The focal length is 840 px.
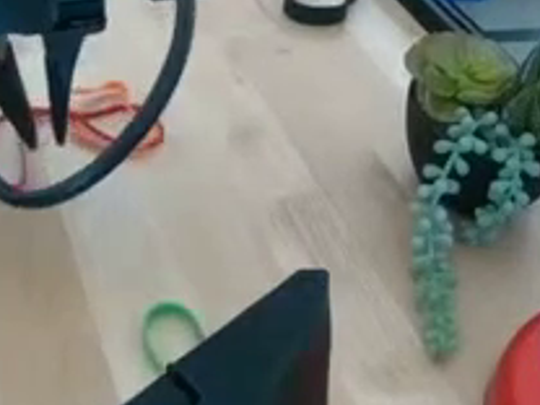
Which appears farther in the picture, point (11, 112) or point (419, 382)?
point (11, 112)

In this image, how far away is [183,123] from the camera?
0.500 metres

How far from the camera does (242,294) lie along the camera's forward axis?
15.91 inches

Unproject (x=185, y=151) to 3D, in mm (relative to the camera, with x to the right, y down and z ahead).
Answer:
(-46, -29, 481)

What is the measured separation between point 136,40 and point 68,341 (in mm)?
254

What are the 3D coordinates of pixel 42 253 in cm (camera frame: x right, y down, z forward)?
(-10.5, 2.3, 41.0)

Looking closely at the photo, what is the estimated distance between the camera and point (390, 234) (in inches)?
17.67

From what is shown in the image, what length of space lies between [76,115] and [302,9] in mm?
197

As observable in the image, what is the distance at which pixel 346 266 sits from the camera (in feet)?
1.403

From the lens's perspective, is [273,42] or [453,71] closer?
[453,71]

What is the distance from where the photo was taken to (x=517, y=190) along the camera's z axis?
16.40 inches

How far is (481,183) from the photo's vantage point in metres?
0.424

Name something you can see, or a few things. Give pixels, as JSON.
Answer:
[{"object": "small green band", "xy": [170, 325]}]

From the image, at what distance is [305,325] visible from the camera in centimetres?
8.8

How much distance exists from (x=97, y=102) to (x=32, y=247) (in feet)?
0.404

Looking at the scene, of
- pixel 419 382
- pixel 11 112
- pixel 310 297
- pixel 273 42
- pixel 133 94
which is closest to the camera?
pixel 310 297

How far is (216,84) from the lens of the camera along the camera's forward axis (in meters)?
0.535

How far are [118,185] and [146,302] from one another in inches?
3.28
